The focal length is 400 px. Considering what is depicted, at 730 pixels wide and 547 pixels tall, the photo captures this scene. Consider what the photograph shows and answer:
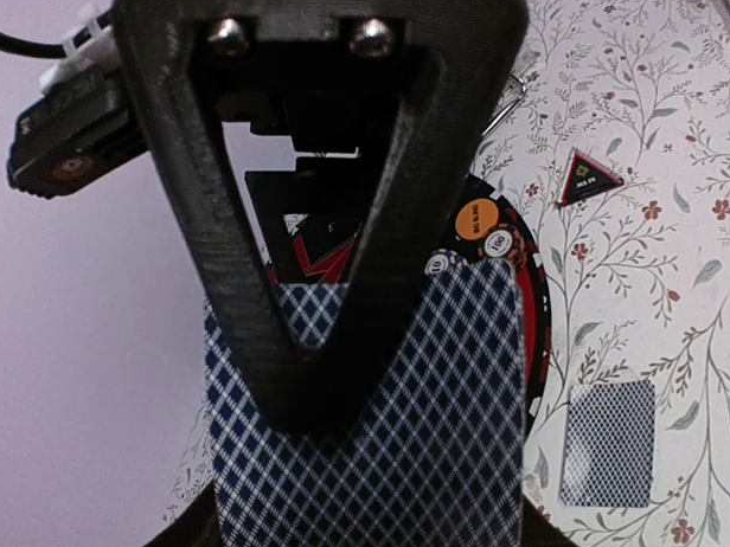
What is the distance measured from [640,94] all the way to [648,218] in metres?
0.153

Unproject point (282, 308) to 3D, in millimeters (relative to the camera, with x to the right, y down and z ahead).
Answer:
(-13, 5, 62)

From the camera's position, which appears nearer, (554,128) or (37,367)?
(554,128)

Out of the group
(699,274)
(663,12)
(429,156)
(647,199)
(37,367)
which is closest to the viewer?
(429,156)

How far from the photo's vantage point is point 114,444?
0.494m

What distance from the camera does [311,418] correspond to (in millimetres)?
61

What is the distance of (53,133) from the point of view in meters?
0.089

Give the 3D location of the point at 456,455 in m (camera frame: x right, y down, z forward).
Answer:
(0.015, 0.029, 0.059)

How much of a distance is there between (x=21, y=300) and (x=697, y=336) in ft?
2.376

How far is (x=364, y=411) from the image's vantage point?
0.202ft

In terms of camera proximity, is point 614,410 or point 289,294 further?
point 614,410

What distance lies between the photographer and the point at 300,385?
0.061 meters

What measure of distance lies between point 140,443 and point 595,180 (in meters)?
0.688

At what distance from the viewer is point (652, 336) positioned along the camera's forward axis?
0.240 m

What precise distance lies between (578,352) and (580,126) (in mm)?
235

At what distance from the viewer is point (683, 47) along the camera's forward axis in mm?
296

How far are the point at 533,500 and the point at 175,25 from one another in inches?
12.54

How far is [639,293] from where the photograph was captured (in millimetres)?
259

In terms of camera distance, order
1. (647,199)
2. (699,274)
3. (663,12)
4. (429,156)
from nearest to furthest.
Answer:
(429,156) → (699,274) → (647,199) → (663,12)

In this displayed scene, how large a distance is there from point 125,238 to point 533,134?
0.557 m

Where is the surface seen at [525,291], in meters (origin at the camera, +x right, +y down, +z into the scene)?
(0.137, 0.016, 0.327)

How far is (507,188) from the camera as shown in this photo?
0.390 metres
